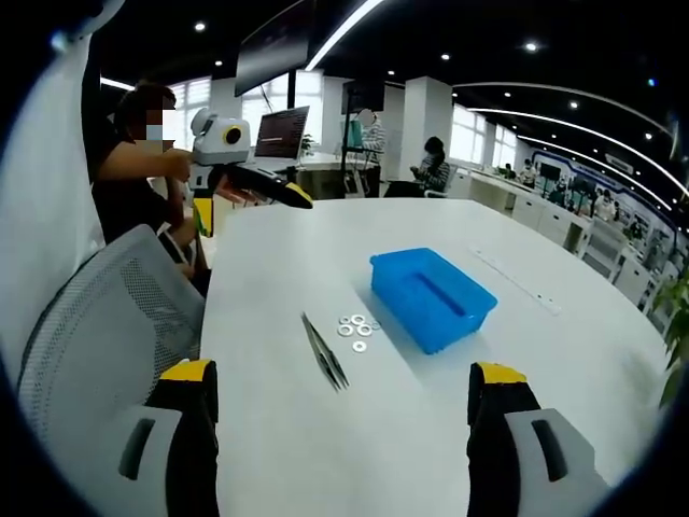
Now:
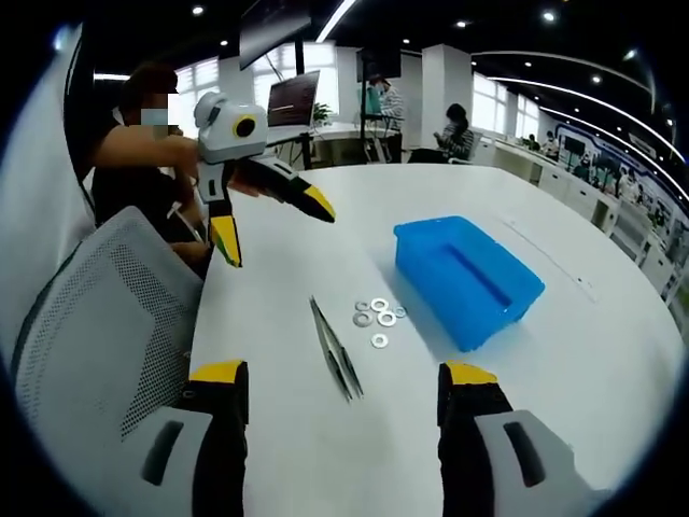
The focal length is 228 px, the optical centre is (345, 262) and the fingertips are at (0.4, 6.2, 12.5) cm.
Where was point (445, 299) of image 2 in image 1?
[411, 314]
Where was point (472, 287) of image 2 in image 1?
[436, 305]
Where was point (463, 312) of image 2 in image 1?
[425, 323]
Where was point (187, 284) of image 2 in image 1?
[192, 302]
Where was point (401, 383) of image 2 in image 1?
[377, 379]
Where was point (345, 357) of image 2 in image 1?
[333, 358]
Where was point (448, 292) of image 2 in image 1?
[413, 308]
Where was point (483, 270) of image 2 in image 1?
[446, 292]
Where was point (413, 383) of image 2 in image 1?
[388, 379]
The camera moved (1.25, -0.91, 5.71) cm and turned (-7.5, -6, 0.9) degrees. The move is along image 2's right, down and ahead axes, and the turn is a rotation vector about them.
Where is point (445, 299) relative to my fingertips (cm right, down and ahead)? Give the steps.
In image 1: (411, 314)
Lens distortion: small
Corrected for the turn = (411, 314) rotated by (7.5, 6, -0.9) degrees = (437, 283)
Shift in y = 283 - 299 = -16 px
Pixels from centre = 283 - 262 = 21 px
Depth = (focal length · move down - pixels from centre · move ahead) / shift = (228 · (-0.91) - 21 · 5.71) / (-16) = (-207.48 - 119.91) / (-16) = -327.39 / (-16) = 20.5 cm
Right of the camera ≈ 9.7 cm
Down from the camera ≈ 3.6 cm
Offset = (right, down, depth) - fingertips = (9.7, 3.6, 20.5) - (0.4, 6.2, 12.5) = (9.3, -2.6, 8.0) cm
If I closed now, would that point be between the fingertips? no
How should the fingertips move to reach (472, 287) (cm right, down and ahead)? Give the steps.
In image 1: (436, 305)
Lens distortion: too large to triangulate
Depth ≈ 25.4 cm
Right of the camera ≈ 15.9 cm
Down from the camera ≈ 3.0 cm
Offset = (right, down, depth) - fingertips = (15.9, 3.0, 25.4) - (0.4, 6.2, 12.5) = (15.5, -3.2, 12.9) cm
If I closed now, would that point be between the fingertips? no
